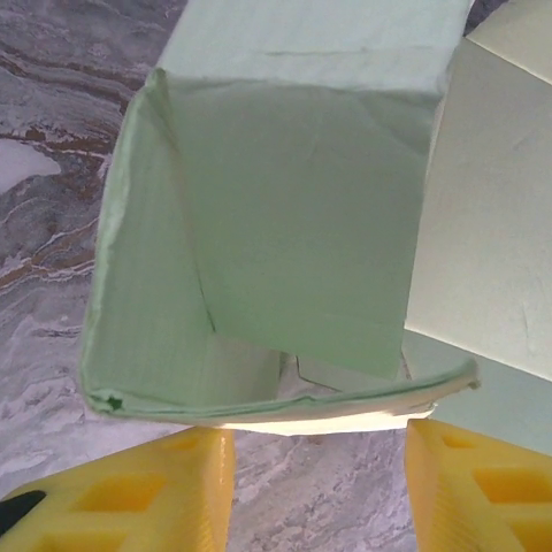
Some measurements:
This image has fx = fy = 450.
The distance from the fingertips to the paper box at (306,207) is 5 cm.
